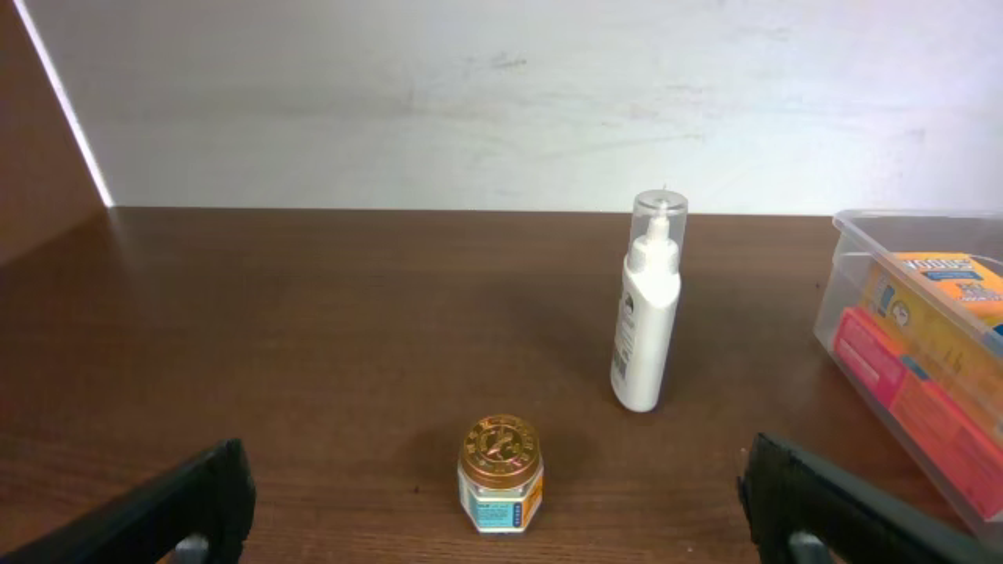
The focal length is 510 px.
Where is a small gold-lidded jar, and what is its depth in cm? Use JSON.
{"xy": [499, 469], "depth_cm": 24.8}
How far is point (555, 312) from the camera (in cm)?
44.7
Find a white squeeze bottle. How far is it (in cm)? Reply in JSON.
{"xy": [652, 282], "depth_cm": 29.6}
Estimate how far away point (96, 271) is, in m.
0.518
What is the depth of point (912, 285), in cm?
30.9
